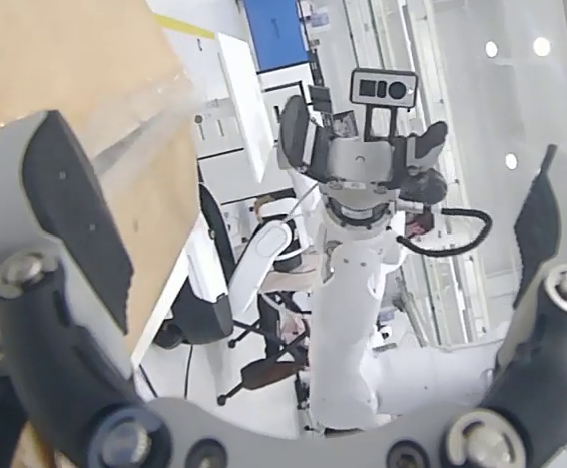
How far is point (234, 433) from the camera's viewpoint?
0.233 ft

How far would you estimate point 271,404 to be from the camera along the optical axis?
163.11 inches

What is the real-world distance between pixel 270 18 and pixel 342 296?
19.892ft

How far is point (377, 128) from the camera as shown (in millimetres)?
464

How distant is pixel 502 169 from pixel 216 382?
4895 millimetres

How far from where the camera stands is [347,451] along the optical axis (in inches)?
2.69

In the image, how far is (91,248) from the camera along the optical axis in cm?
9.7

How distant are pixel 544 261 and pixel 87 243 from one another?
90mm

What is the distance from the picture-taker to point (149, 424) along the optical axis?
69 mm

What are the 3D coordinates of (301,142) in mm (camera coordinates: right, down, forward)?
(14, -73, 382)

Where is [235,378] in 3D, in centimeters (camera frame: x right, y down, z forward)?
(-32.0, 96.8, 356.0)

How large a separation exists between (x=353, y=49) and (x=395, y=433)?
7012 mm

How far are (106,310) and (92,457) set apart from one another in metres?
0.030

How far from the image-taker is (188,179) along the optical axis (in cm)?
46.6

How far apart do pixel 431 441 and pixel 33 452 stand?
0.622 ft

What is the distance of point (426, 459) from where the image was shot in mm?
66

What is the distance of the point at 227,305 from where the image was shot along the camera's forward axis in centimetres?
235.0

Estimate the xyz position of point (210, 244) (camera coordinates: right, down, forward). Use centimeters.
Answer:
(-32.4, 4.2, 223.3)
